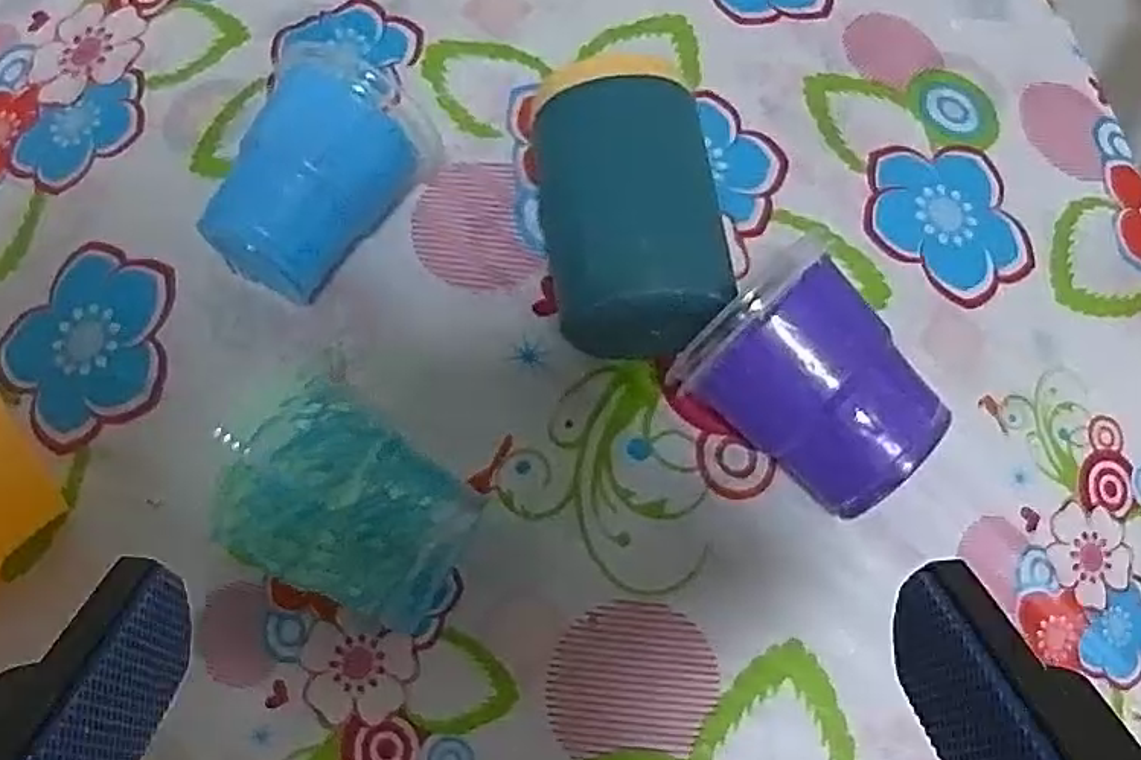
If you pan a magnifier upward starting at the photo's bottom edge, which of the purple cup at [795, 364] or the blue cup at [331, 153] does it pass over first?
The purple cup.
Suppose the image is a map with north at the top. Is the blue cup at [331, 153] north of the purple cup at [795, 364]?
Yes.
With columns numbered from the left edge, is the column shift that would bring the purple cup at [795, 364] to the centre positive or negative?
Negative.
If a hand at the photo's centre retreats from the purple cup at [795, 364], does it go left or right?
Left.
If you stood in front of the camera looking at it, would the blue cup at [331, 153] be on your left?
No.
